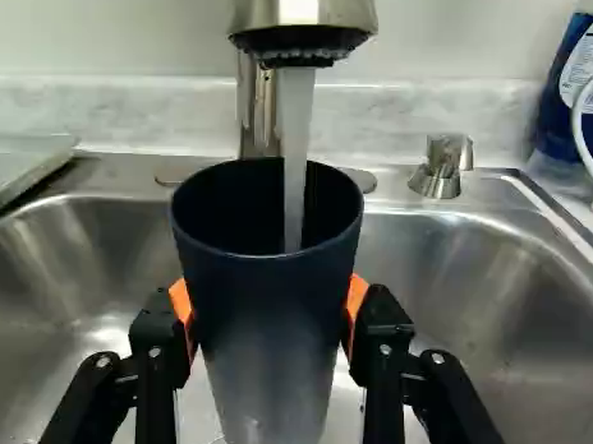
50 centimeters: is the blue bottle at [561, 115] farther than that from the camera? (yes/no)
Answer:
no
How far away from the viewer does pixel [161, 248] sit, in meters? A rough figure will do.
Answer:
The depth is 0.35 meters.
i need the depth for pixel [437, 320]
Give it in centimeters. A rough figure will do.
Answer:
About 37 centimeters from the camera.
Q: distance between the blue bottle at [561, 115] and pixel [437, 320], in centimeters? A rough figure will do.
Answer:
It comes to 26 centimeters.
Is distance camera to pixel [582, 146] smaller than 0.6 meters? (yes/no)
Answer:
yes
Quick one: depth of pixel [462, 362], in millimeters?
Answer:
367 millimeters from the camera.
